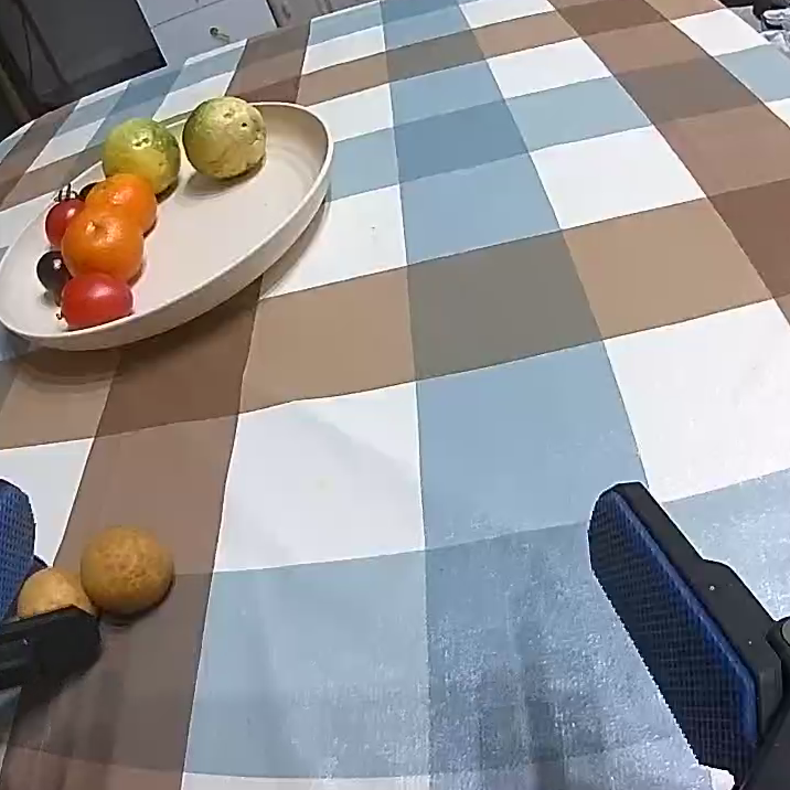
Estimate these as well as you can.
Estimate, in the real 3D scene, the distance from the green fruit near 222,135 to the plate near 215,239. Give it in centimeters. Approximately 6.0 centimeters.
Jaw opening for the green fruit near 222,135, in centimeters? 4.6 centimeters wide.
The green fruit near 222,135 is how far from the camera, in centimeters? The depth is 35.6 centimeters.
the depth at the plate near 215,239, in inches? 13.5 inches or so.
